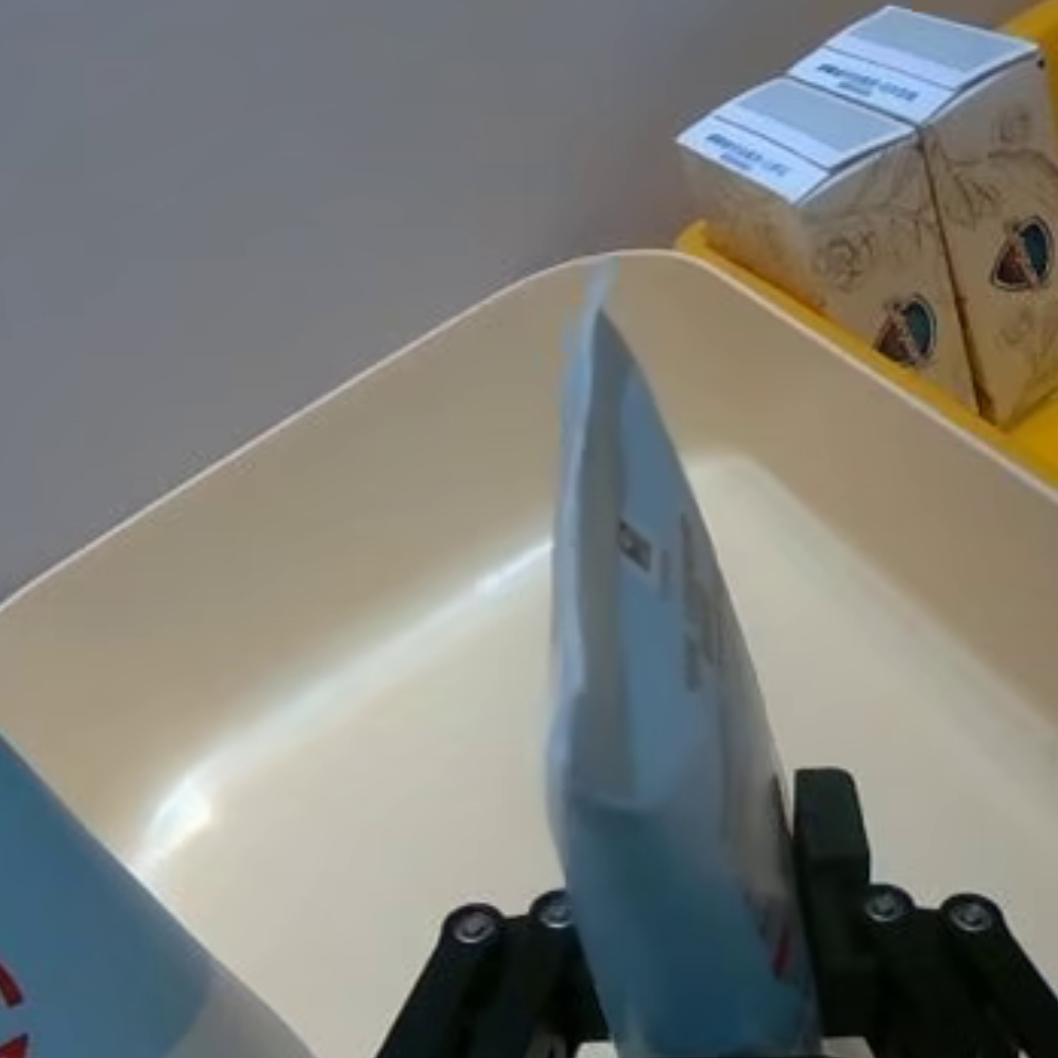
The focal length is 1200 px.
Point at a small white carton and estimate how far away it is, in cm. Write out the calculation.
Location: (813, 186)
Edge pixels: (806, 301), (914, 135)
Size in pixels = sqrt((914 - 806)^2 + (301 - 135)^2) = 198 px
Physical size: about 4.5 cm
Depth = focal length * physical size / size in pixels = 1200 * 4.5 / 198 = 27.3 cm
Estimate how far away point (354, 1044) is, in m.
0.29
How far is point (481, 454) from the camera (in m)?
0.36
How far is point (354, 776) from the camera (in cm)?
34.7
